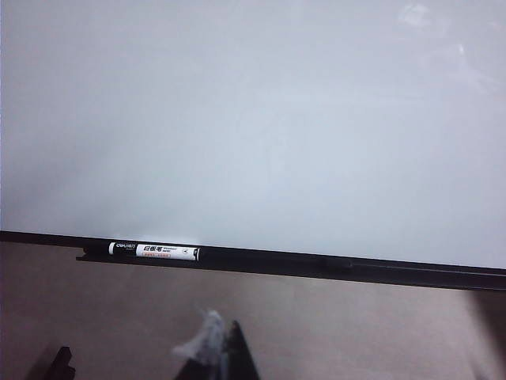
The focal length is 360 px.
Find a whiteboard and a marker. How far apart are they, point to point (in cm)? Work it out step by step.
Whiteboard: at (320, 127), depth ≈ 37.3 cm
Marker: at (118, 248), depth ≈ 44.9 cm
Offset in the image plane ≈ 27.6 cm
Depth offset = 44.9 - 37.3 = 7.6 cm
Total distance = sqrt(offset in the image plane^2 + depth offset^2) = sqrt(27.6^2 + 7.6^2) = 28.6 cm
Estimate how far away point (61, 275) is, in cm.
141.0
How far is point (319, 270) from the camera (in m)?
0.439
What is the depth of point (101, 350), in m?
1.122
